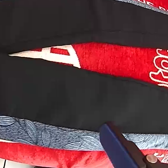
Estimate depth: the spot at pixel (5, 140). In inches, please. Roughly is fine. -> 12 inches.
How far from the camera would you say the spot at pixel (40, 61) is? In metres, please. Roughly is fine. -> 0.31 metres.
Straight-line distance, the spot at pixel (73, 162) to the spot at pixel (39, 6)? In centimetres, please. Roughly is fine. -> 36 centimetres.
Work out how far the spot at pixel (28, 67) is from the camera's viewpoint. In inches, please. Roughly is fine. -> 12 inches.
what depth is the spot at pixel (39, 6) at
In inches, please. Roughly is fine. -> 14 inches.
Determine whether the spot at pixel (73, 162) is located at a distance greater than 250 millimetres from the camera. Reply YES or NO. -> YES.
